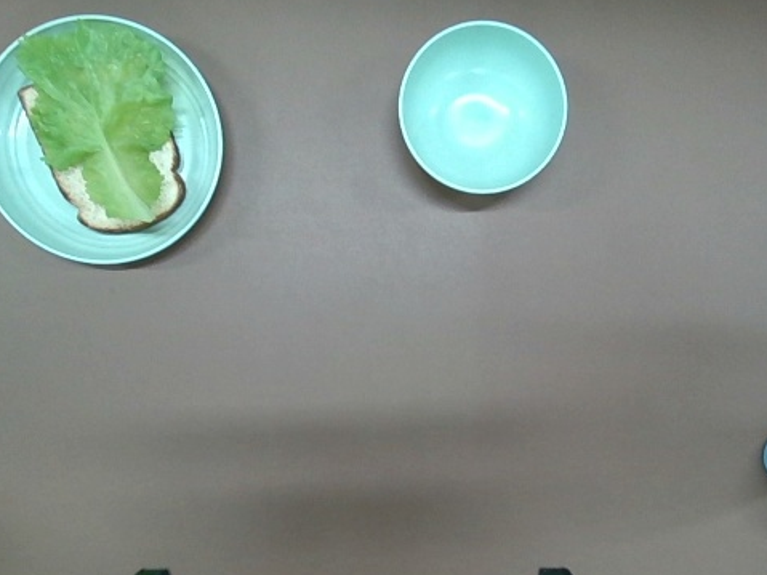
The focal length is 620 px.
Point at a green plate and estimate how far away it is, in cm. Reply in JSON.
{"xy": [18, 181], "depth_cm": 51.0}
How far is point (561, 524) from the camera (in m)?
0.579
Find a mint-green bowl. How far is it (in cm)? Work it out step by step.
Pixel: (481, 100)
Endpoints: (482, 21), (482, 193)
Size in the image = 193 - 21 = 172 px
True size ~ 13.2 cm
Depth = focal length * true size / size in the image = 620 * 13.2 / 172 = 47.6 cm
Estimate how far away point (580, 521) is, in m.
0.579
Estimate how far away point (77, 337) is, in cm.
53.8
